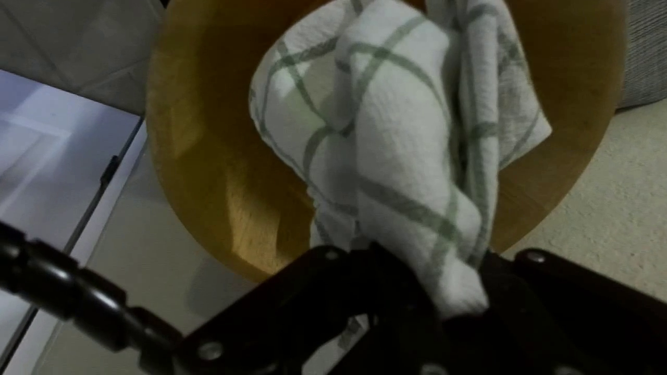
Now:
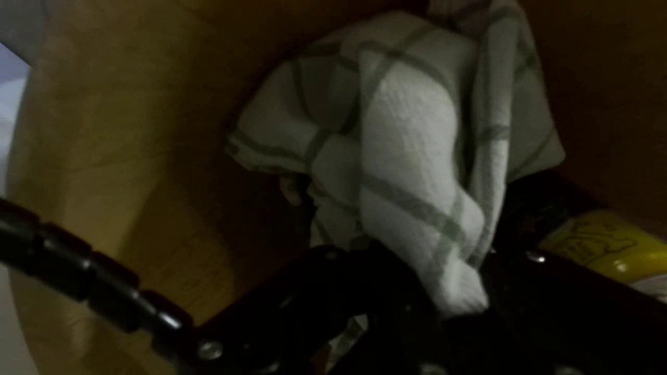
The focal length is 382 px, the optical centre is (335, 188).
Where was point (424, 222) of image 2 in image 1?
moved
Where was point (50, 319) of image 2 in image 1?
[188, 209]
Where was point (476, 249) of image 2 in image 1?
on the gripper
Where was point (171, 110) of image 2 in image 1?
[199, 98]
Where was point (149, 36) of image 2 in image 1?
[181, 74]
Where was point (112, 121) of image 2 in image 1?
[180, 114]
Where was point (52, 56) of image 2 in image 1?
[152, 98]
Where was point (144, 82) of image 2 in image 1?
[185, 92]
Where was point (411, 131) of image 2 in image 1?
moved
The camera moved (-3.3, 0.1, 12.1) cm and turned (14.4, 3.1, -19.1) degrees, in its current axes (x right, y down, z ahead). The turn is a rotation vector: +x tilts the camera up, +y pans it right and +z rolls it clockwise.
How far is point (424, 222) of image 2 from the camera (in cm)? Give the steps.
Same point in image 1: it moved, so can't triangulate
Depth by eye ≈ 10.4 cm
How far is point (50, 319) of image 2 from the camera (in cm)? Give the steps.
Same point in image 1: (188, 209)
Lens distortion: small
Without the rotation = (188, 209) rotated by (-14.4, -3.1, 19.1) degrees = (144, 252)
Parallax in x = 144 − 50 = 94 px
Pixels from centre = 144 − 335 = -191 px
Depth = (focal length × move right − pixels from centre × move ahead) ÷ parallax = (382 × (-3.3) − (-191) × 12.1) ÷ 94 = (-1260.6 − (-2311.1)) ÷ 94 = 1050.5 ÷ 94 = 11.2 cm
